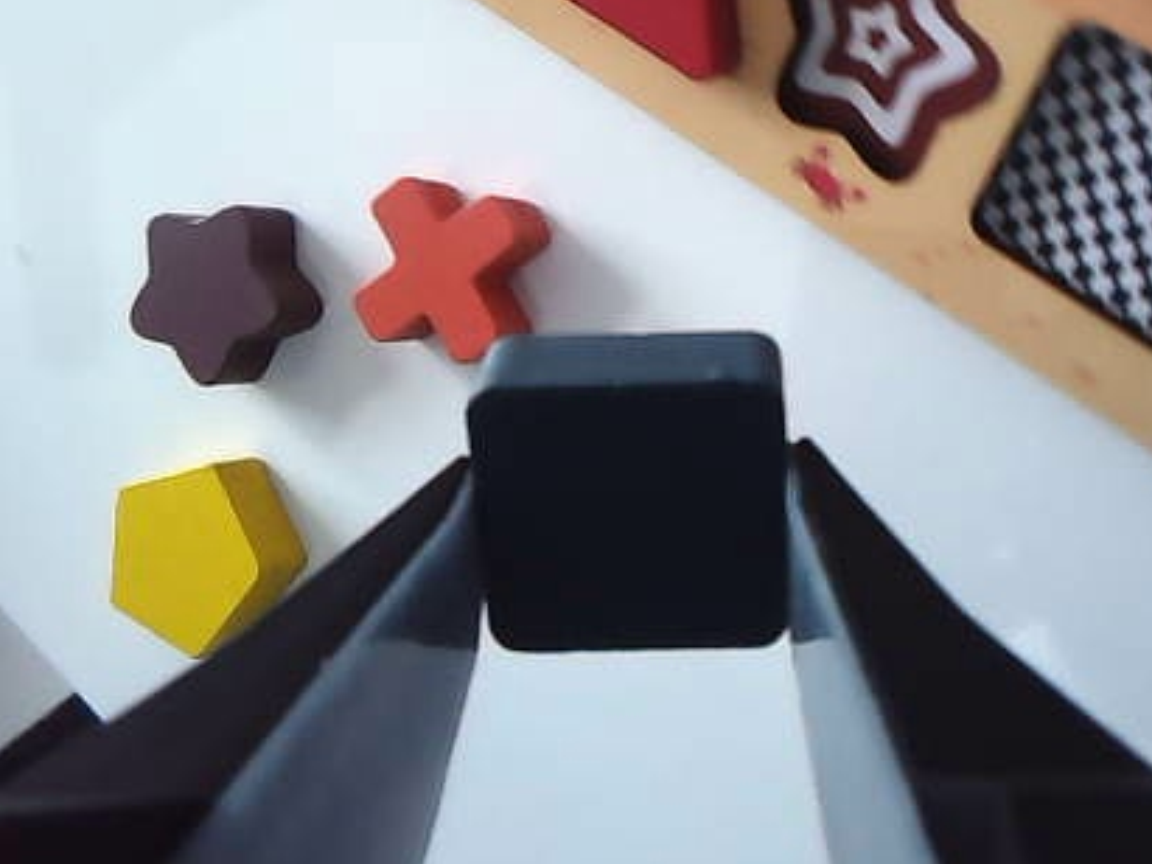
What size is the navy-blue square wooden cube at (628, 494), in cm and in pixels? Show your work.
True size: about 2.8 cm
Endpoints: (625, 338), (631, 647)
Size in the image = sqrt((631 - 625)^2 + (647 - 338)^2) = 309 px
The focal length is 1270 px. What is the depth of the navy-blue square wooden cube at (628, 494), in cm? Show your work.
Depth = focal length * true size / size in the image = 1270 * 2.8 / 309 = 11.5 cm
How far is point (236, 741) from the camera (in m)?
0.07
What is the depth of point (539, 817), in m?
0.22
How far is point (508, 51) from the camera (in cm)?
22.3
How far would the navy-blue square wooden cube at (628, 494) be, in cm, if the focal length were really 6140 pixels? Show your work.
Depth = focal length * true size / size in the image = 6140 * 2.8 / 309 = 55.6 cm
